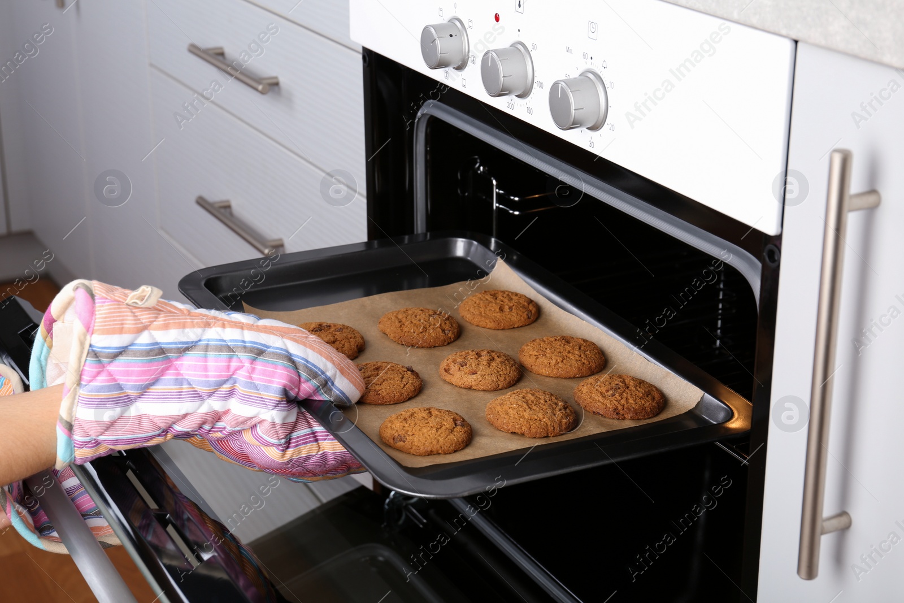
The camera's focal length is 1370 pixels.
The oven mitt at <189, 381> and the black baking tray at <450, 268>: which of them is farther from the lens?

My answer is the black baking tray.

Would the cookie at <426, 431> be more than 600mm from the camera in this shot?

Yes.

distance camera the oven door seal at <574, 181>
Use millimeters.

Around 1200mm.

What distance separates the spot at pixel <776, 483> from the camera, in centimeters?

99.9cm from the camera.

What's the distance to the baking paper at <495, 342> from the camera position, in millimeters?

Roughly 1360mm from the viewpoint.

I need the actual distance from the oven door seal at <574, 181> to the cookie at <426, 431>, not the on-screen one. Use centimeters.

About 25.5cm.

